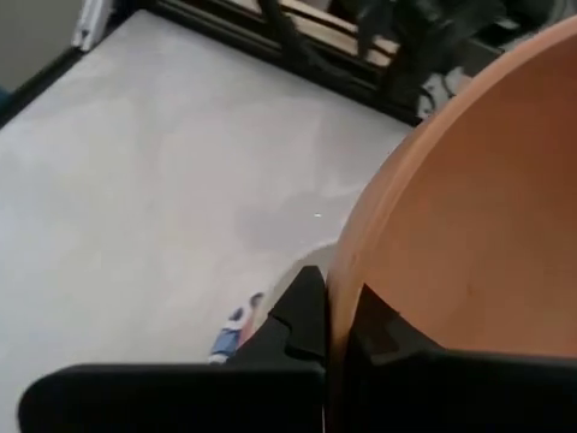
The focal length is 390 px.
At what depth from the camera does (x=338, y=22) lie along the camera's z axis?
1.837 feet

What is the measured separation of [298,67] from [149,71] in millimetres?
202

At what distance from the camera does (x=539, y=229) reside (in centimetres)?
13.6

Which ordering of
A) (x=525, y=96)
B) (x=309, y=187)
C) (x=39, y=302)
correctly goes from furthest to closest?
(x=309, y=187), (x=39, y=302), (x=525, y=96)

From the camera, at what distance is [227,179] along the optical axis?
458 mm

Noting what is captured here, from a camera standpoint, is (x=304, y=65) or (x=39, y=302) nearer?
(x=39, y=302)

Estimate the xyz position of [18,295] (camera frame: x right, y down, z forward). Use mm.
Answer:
(-228, 67, 317)

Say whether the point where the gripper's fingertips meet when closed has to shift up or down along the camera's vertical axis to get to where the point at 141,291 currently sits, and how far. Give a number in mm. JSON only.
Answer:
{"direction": "down", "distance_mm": 50}

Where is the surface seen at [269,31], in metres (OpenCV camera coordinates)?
(-0.026, -0.255, 0.531)

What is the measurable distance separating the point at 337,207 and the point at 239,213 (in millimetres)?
117

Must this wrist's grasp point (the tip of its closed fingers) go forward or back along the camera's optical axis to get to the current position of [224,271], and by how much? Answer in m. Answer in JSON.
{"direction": "forward", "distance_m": 0.280}

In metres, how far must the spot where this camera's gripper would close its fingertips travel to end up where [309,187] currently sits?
0.37

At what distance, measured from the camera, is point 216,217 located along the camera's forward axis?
425 millimetres

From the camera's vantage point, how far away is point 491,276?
0.447 feet

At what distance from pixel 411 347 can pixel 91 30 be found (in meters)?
0.55

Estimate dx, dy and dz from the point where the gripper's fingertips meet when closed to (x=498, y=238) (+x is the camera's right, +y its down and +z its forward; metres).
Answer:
(0.064, -0.011, 0.024)

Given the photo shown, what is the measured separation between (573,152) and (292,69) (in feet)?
1.51

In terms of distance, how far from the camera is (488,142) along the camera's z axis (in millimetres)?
115

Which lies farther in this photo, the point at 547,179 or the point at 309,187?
the point at 309,187

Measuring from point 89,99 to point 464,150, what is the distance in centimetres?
47.0

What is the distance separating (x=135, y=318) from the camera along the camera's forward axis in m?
0.34

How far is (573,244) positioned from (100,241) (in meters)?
0.36

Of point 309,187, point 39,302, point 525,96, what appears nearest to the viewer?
point 525,96

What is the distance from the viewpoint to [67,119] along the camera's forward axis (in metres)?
0.43

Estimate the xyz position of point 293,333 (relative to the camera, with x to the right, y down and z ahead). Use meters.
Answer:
(0.001, 0.020, 0.067)

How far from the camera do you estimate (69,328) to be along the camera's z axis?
31.4 centimetres

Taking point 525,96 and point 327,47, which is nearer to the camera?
point 525,96
